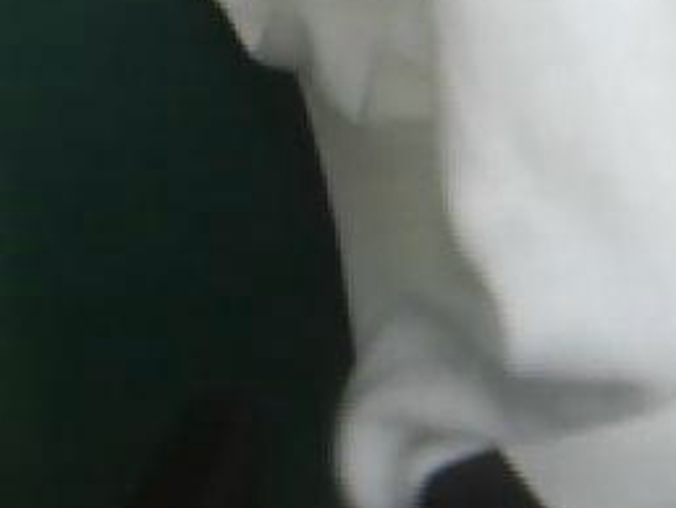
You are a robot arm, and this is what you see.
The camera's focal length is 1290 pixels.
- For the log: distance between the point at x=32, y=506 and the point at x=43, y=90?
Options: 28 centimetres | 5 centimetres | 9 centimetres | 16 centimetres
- 5 centimetres
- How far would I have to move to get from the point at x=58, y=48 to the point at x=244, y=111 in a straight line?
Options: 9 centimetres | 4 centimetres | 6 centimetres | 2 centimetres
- 2 centimetres
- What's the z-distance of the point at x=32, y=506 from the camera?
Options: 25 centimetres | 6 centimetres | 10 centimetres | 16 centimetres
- 16 centimetres
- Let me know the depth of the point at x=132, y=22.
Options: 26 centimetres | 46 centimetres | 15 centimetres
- 15 centimetres
